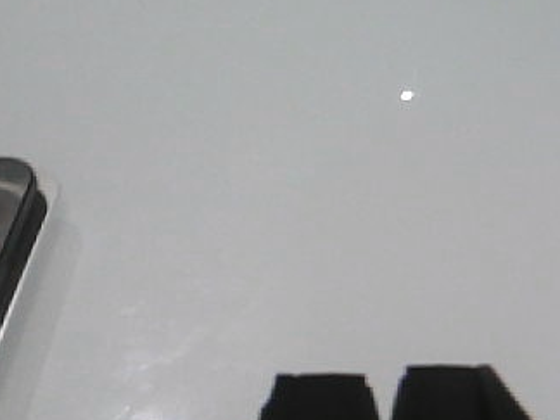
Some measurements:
| spatial distance the surface at (322,256) to the surface at (49,344) (metres) | 0.141 |
| the surface at (49,344) depth estimate (metres) | 0.427 |
| depth reading for the surface at (37,256) (metres) | 0.469 |
| dist the surface at (303,152) to the surface at (306,192) (metres) | 0.035 |
| the surface at (306,192) observed depth (metres) | 0.489 |
| farther target (the surface at (286,348), the surface at (303,152)) | surface at (303,152) |
